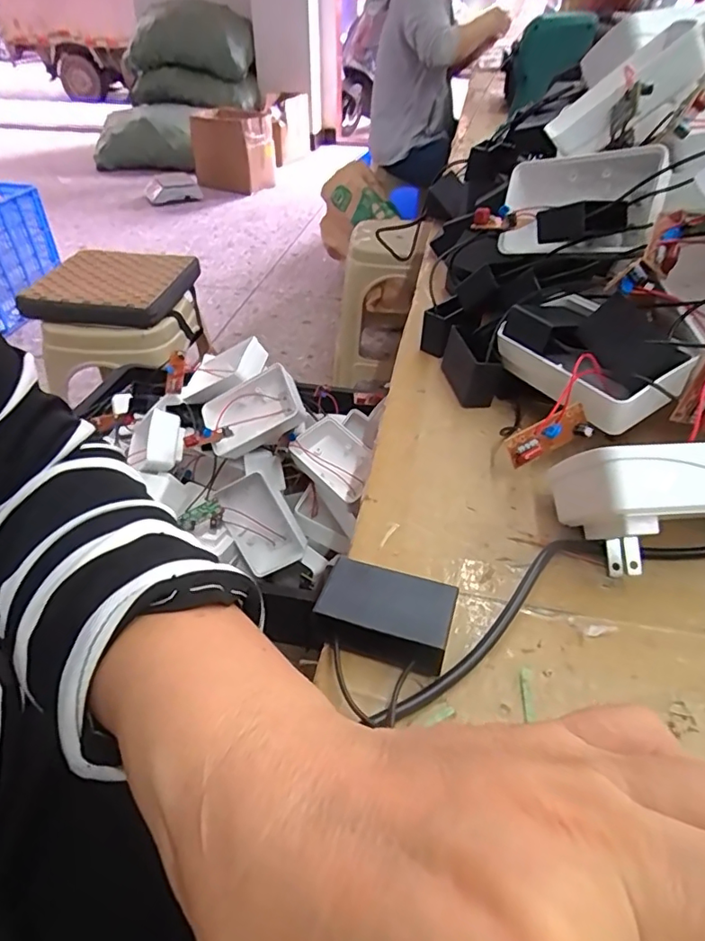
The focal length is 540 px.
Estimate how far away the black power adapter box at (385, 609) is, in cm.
19.9
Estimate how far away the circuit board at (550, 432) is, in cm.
26.2
